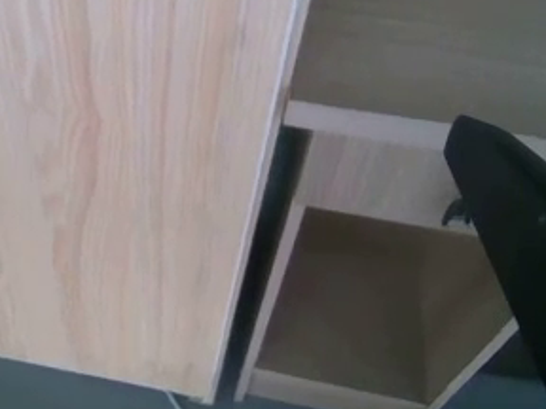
[request] Which is the more faraway one, point 484,373 or point 8,394?
[reply] Point 484,373.
[request] Find the distance between point 442,339 and the camera.
[reply] 96.4 cm.
[request] i need the depth for point 266,250
[reply] 81.4 cm.
[request] Identify the one closer to the camera: point 12,76 or point 237,404.
[reply] Point 12,76.
[request] Find the distance between point 266,250 and point 12,76.
[reply] 41.4 cm.
[request] How far is point 399,233 to point 237,404?
[reply] 40.6 cm.
[request] In the actual world, point 8,394 is how far from point 442,339?
[reply] 68.9 cm.
